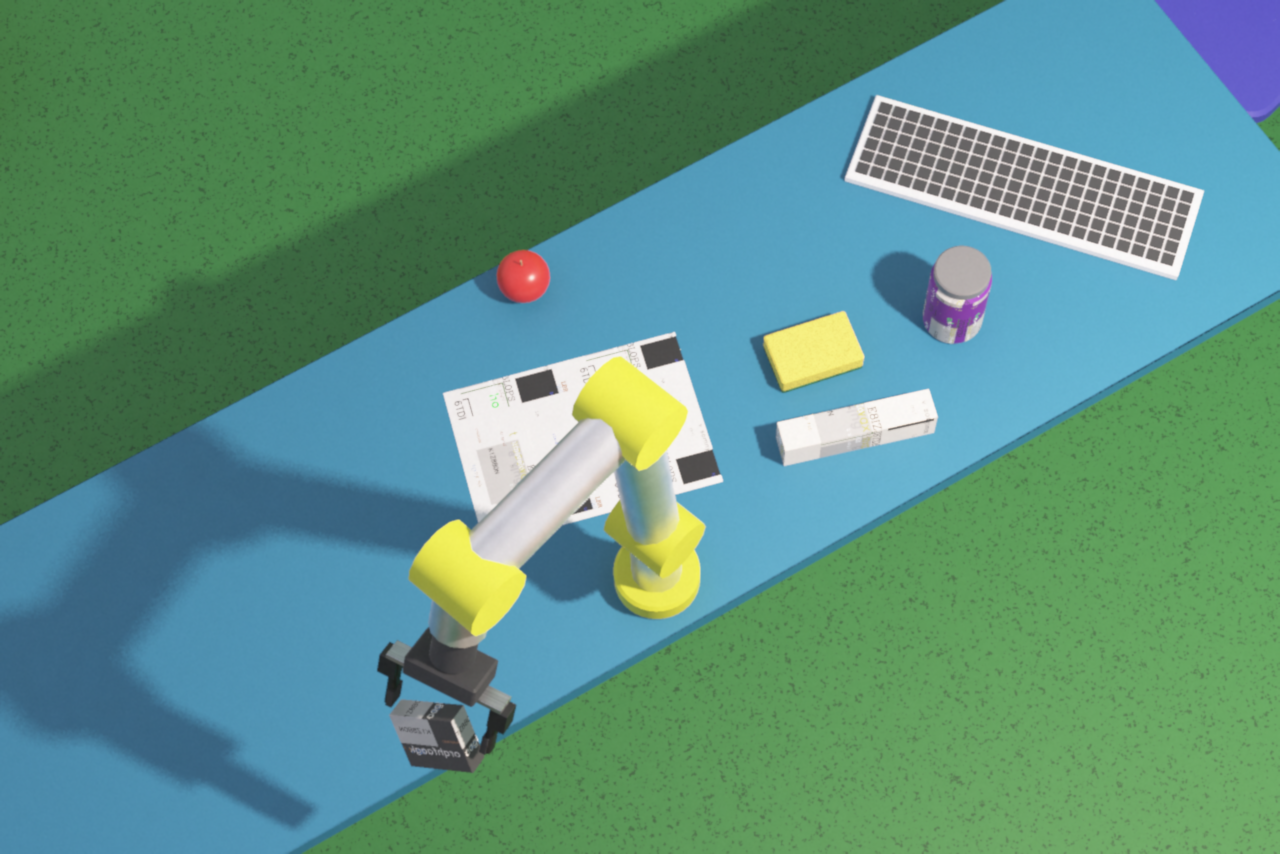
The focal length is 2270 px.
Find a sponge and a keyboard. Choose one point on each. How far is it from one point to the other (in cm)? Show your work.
Sponge: pixel (813, 352), depth ≈ 277.2 cm
Keyboard: pixel (1025, 187), depth ≈ 287.4 cm
Gap in the image plane ≈ 34.9 cm
Depth gap = 287.4 − 277.2 = 10.2 cm
Straight-line distance = √(gap in the image plane² + depth gap²) = √(34.9² + 10.2²) = 36.4 cm
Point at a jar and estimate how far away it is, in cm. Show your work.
Location: (957, 294)
Edges: (928, 287), (986, 301)
Apparent size = √((986 − 928)² + (301 − 287)²) = 60 px
True size ≈ 7.1 cm
Depth = focal length × true size / apparent size = 2270 × 7.1 / 60 = 268.6 cm
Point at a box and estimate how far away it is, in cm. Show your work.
Location: (856, 427)
Edges: (778, 444), (934, 410)
Apparent size = √((934 − 778)² + (444 − 410)²) = 160 px
True size ≈ 19.2 cm
Depth = focal length × true size / apparent size = 2270 × 19.2 / 160 = 272.4 cm
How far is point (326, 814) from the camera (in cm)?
258.1
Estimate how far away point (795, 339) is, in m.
2.78
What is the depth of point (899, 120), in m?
2.92
